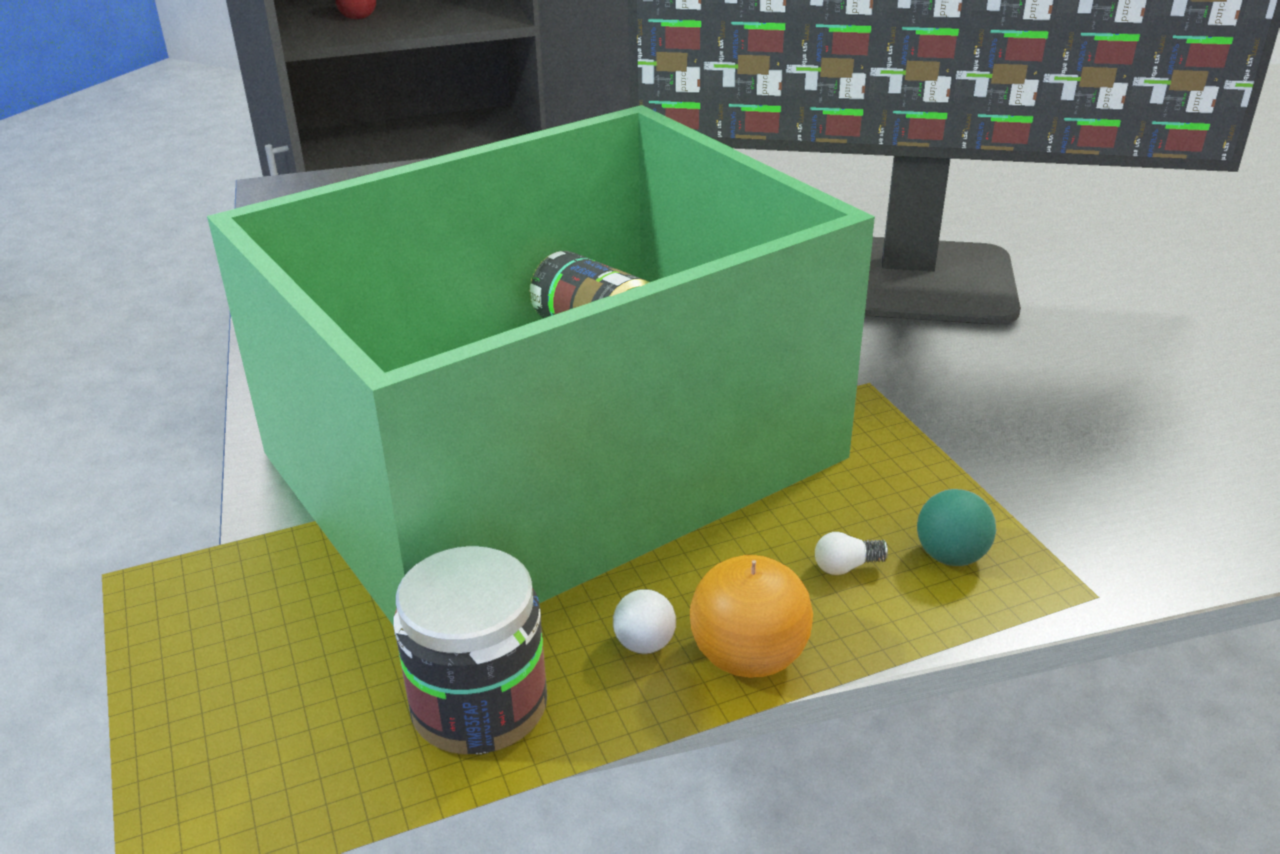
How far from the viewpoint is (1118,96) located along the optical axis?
110.7 cm

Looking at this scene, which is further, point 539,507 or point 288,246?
point 288,246

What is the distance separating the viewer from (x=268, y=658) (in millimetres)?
811

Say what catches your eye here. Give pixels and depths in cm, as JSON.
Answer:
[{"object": "ball", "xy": [644, 621], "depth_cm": 78.4}, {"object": "monitor", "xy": [958, 102], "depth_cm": 113.4}]

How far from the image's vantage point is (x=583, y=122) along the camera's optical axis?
1038 mm

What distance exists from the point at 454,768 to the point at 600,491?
0.703 ft

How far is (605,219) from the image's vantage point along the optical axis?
1091 mm

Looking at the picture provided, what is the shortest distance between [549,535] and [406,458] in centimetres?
14.3

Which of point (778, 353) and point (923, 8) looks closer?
point (778, 353)

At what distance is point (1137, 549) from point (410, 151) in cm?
177.2

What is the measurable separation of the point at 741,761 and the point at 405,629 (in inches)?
44.16

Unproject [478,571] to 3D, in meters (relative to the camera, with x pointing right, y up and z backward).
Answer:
(-0.100, -0.089, -0.726)

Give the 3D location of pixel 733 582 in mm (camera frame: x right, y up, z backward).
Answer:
(60, -100, -760)

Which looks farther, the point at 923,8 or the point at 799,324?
the point at 923,8

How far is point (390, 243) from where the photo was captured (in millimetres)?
973

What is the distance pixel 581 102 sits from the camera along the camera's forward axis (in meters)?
2.182

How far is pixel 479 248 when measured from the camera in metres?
1.026

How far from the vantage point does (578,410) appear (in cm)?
78.5
